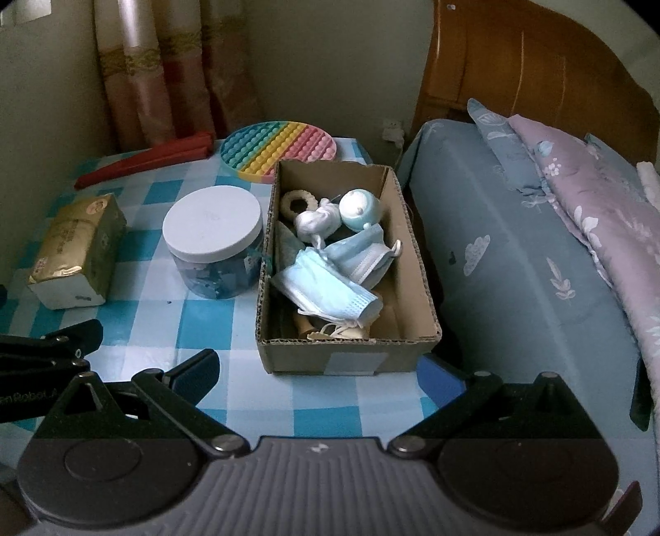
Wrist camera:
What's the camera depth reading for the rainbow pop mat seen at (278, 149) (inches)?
17.9 inches

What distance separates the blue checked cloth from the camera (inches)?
10.6 inches

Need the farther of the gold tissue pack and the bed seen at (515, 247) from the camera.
the bed

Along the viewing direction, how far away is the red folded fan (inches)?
16.6 inches

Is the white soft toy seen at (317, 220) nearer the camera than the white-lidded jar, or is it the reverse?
the white-lidded jar

